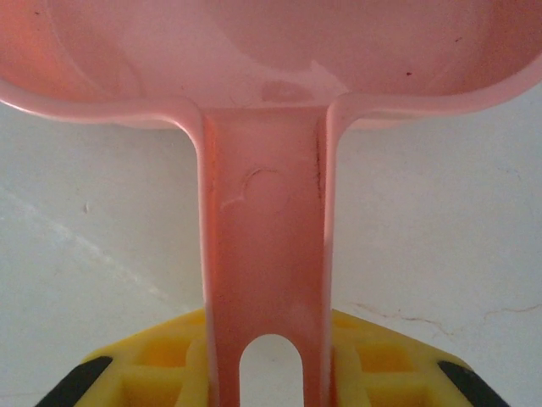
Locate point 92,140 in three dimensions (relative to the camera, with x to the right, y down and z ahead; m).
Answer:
(-0.053, -0.019, 0.100)

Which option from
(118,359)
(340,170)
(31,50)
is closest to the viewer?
(118,359)

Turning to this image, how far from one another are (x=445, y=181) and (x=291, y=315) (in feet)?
0.265

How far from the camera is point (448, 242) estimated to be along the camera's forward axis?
0.122m

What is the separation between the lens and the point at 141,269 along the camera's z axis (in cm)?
10.9

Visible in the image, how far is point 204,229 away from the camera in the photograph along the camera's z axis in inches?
2.58

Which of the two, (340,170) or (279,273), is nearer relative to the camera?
(279,273)

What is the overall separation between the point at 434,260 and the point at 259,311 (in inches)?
3.26

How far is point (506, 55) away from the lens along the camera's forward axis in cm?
8.2

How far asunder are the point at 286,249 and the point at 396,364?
0.033m

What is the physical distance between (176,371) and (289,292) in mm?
26

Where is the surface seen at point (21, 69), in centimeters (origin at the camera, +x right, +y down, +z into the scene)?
(-5.8, -3.1, 7.8)

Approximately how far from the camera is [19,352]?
0.361 feet

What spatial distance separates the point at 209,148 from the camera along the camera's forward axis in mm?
67

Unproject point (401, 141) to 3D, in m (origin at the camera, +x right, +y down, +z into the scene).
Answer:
(0.045, -0.021, 0.112)

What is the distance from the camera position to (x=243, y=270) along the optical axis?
6.9 cm

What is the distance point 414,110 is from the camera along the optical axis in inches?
2.50

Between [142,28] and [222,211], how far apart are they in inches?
2.64

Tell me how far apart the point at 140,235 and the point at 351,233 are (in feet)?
0.233

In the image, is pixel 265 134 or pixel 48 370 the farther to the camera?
pixel 48 370

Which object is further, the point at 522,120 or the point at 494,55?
the point at 522,120

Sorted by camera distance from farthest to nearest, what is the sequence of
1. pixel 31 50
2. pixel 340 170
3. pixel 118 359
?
pixel 340 170
pixel 31 50
pixel 118 359

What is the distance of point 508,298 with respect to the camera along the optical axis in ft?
0.427
